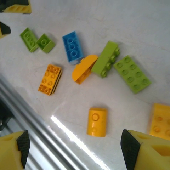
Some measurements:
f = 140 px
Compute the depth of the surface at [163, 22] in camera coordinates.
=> 26.9 centimetres, roughly.
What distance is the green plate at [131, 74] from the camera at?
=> Roughly 24.7 centimetres from the viewpoint.
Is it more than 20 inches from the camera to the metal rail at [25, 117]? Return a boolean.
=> false
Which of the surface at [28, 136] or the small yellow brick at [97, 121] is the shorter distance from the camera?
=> Closer: the surface at [28, 136]
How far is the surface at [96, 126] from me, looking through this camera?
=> Its depth is about 23.6 centimetres.
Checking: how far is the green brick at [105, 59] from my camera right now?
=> The camera is 25.2 centimetres from the green brick at [105, 59].
